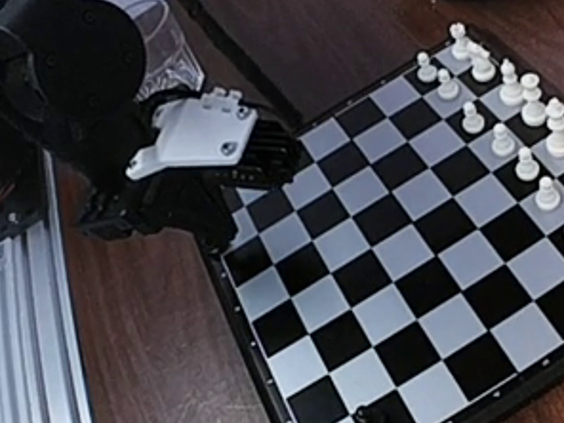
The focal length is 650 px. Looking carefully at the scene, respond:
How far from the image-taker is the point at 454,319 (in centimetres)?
37.3

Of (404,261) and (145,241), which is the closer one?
(404,261)

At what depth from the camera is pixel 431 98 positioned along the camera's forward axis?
477 mm

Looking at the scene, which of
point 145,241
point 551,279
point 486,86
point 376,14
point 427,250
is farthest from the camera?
point 376,14

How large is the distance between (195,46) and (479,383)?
0.472m

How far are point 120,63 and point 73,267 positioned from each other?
12.45 inches

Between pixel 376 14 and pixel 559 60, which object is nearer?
pixel 559 60

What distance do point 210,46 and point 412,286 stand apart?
37.9 centimetres

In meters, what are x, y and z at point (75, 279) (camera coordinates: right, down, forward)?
(-0.182, 0.059, 0.549)

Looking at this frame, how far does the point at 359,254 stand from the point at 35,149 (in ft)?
1.362

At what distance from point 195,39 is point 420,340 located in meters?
0.443

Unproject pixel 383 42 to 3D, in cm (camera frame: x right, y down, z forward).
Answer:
(9.0, -15.0, 55.8)

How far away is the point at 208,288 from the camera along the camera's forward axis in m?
0.483

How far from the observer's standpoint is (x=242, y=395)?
0.420 m

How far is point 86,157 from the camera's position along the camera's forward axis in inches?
14.17

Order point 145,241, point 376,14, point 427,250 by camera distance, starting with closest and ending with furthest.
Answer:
point 427,250 < point 145,241 < point 376,14

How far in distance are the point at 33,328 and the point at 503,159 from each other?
16.10 inches

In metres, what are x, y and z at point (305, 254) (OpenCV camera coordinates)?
(0.016, 0.029, 0.443)

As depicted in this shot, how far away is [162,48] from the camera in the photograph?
58.7 cm

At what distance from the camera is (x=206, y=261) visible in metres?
0.476

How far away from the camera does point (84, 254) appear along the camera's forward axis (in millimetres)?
561

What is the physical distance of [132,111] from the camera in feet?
1.200

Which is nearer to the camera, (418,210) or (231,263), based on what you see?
(418,210)
